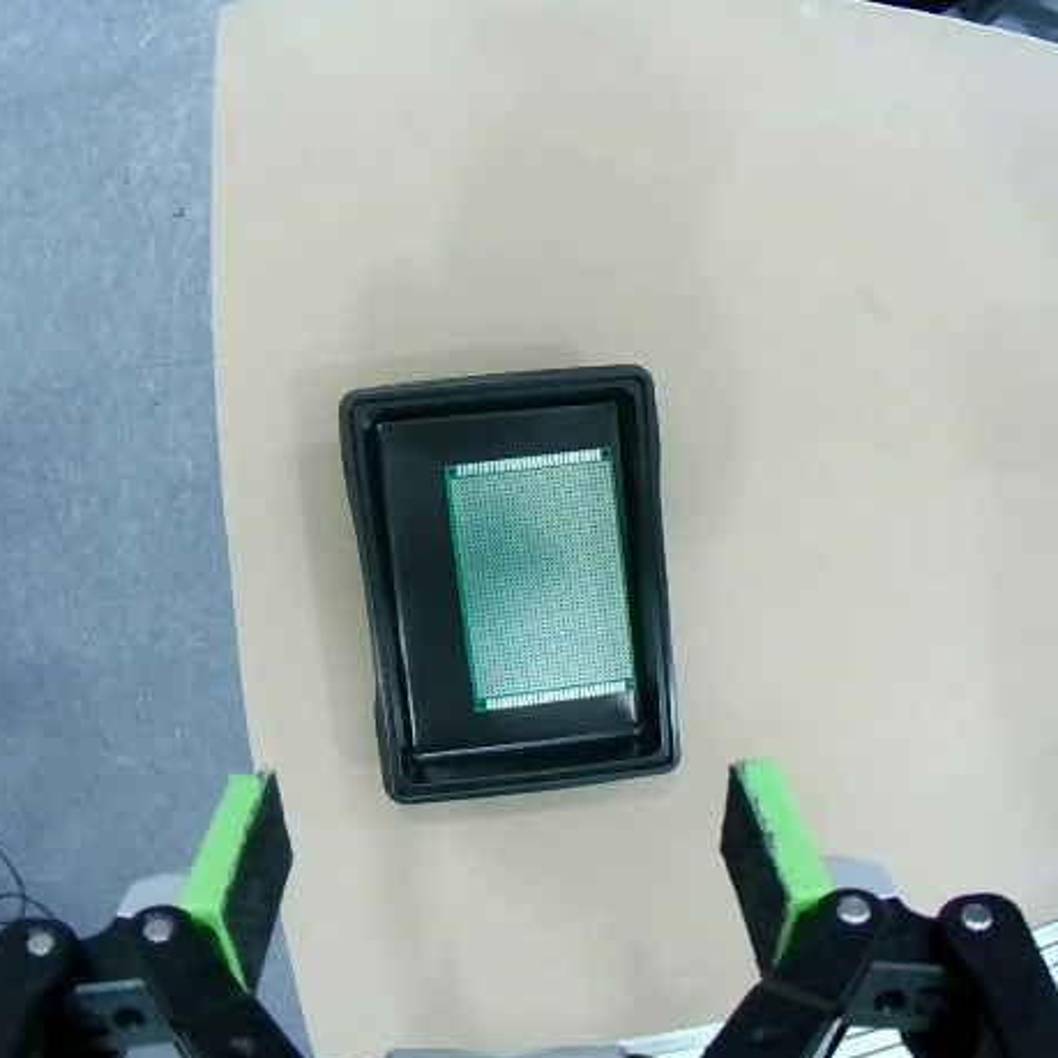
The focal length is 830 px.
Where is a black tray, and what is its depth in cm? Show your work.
Location: (471, 718)
Edge pixels: (493, 377), (538, 787)
Apparent span = sqrt((538 - 493)^2 + (787 - 377)^2) = 412 px
Actual span ≈ 18.9 cm
Depth = focal length * actual span / apparent span = 830 * 18.9 / 412 = 38.1 cm
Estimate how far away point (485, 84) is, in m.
0.377
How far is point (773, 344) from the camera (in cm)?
39.8
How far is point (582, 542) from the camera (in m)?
0.394
